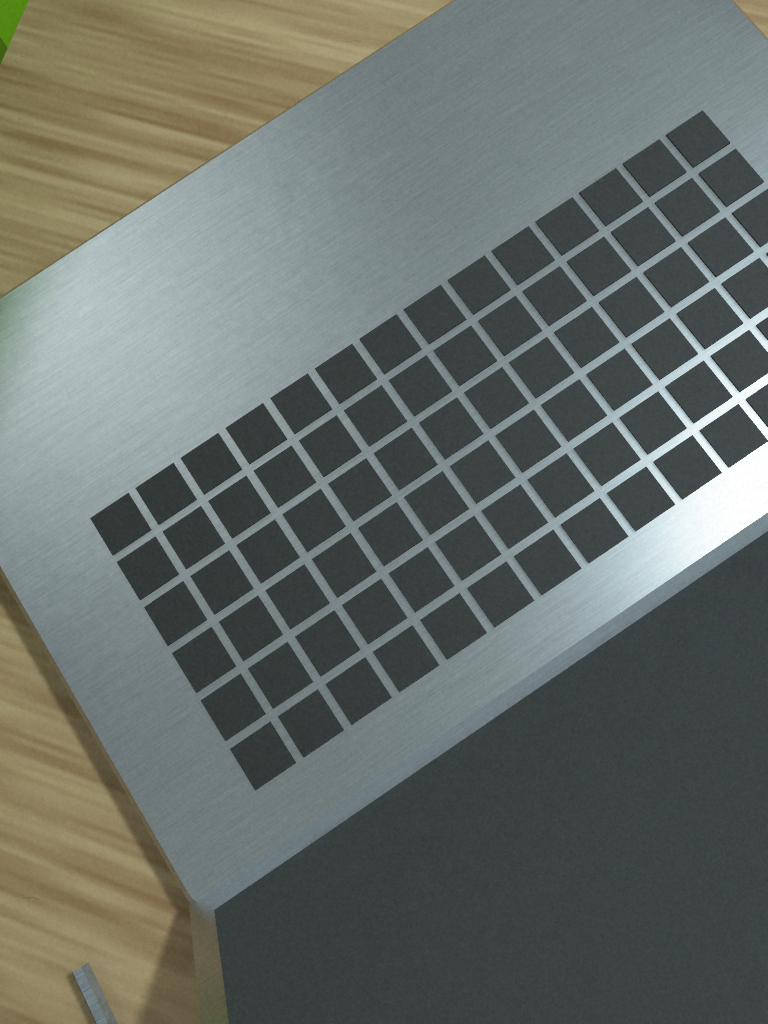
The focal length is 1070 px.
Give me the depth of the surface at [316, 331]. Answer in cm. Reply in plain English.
Along the camera's viewing axis, the surface at [316, 331] is 38.4cm out.

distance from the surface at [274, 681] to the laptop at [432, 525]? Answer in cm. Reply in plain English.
The direct distance between the surface at [274, 681] and the laptop at [432, 525] works out to 7.5cm.

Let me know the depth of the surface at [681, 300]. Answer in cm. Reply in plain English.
From the viewpoint of this photo, the surface at [681, 300] is 37.2cm away.

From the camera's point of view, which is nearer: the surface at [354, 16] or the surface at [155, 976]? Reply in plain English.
Between the surface at [155, 976] and the surface at [354, 16], the nearer to the camera turns out to be the surface at [155, 976].

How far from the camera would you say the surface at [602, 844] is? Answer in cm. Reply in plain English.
Seen from the camera, the surface at [602, 844] lies at a depth of 27.2cm.

